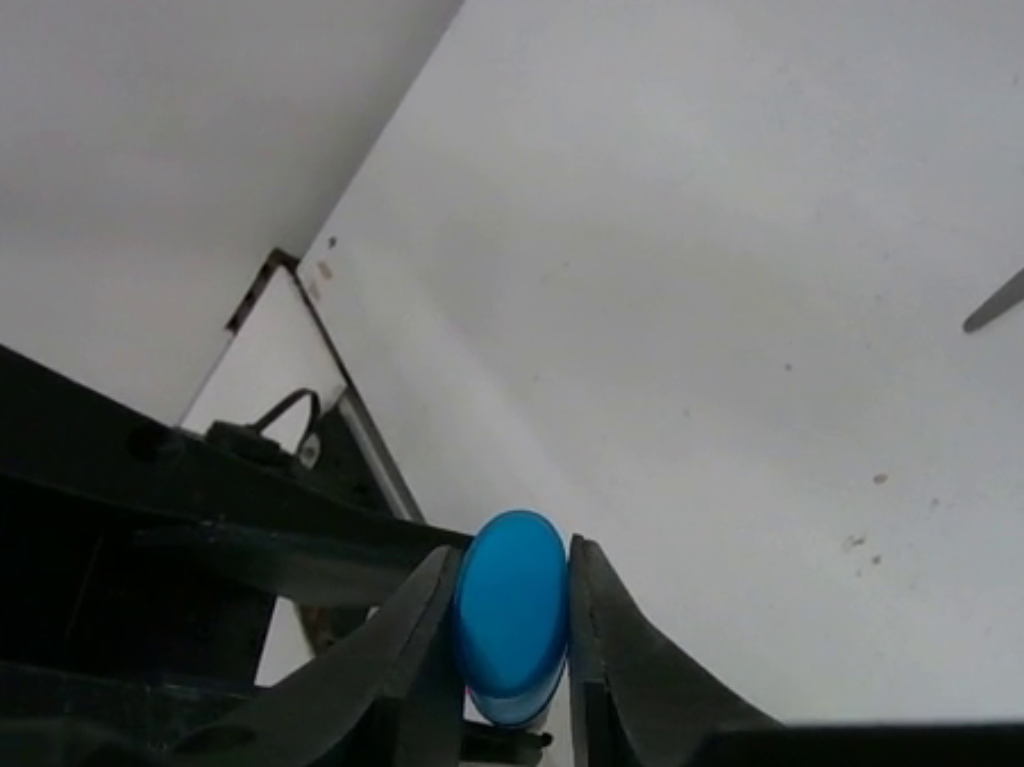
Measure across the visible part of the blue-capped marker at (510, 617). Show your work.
Actual size ≈ 3.0 cm
Edge pixels: (510, 511), (510, 725)
Size in pixels = 725 - 511 = 214 px
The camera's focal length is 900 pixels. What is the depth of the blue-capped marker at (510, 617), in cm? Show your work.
Depth = focal length * actual size / size in pixels = 900 * 3.0 / 214 = 12.6 cm
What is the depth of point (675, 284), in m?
0.465
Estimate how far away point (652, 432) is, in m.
0.448
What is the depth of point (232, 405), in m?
0.784
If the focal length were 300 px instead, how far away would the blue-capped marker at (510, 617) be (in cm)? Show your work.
Depth = focal length * actual size / size in pixels = 300 * 3.0 / 214 = 4.2 cm
